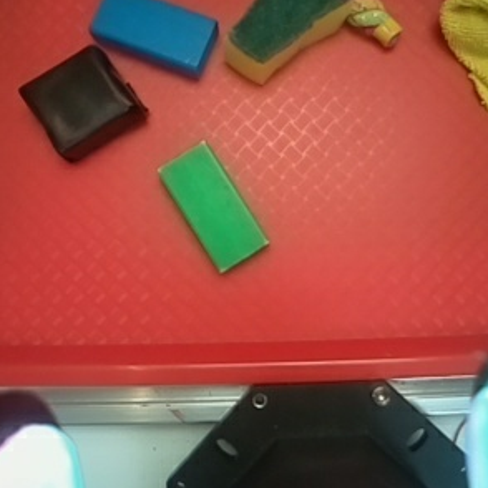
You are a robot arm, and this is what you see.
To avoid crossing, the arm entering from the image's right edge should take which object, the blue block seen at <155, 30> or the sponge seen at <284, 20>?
The sponge.

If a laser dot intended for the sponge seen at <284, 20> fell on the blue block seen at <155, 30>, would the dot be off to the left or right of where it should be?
Left.

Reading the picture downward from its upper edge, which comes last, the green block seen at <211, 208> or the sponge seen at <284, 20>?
The green block.

